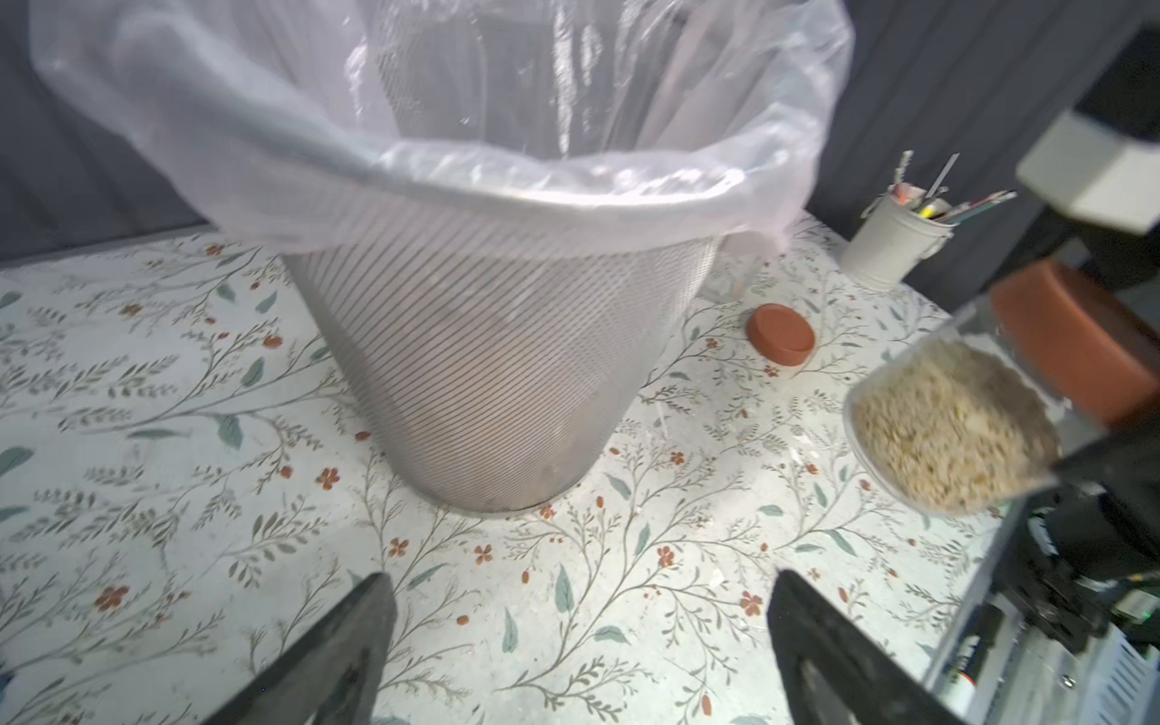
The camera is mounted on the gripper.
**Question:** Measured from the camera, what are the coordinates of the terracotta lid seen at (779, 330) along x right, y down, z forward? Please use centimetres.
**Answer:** 24.5, -3.5, 49.8

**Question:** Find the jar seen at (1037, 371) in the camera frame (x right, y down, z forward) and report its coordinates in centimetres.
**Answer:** 18.3, 0.4, 16.2

